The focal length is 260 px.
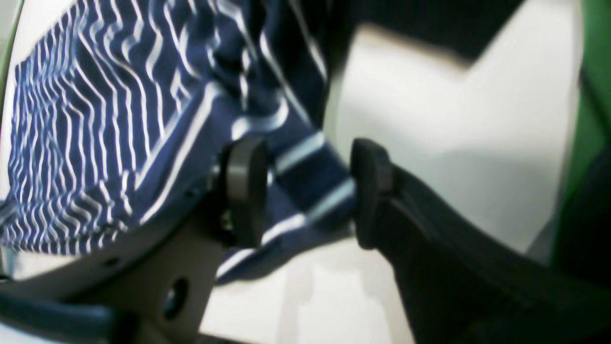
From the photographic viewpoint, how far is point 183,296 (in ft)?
0.237

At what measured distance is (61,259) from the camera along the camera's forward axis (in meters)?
0.330

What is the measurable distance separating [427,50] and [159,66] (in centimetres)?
23.0

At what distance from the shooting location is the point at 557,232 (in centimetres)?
11.8

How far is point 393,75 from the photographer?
0.504 ft

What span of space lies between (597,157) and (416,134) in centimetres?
7.6

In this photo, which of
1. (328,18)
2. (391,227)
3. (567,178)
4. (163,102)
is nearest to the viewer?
(391,227)

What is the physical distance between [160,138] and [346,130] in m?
0.174

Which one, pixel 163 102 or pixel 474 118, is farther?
pixel 163 102

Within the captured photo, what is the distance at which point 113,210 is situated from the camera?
0.266 meters

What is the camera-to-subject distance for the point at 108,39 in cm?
28.6

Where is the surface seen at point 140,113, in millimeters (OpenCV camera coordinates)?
(-162, -57, 254)

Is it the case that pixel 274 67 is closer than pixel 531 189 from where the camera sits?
No

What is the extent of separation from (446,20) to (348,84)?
6.1 cm

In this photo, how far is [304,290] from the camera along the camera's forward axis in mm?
175

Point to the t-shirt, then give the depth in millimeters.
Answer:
(95, 119), 293 millimeters

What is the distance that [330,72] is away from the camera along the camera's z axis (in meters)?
0.171

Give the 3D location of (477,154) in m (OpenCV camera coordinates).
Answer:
(0.087, -0.009, 0.134)
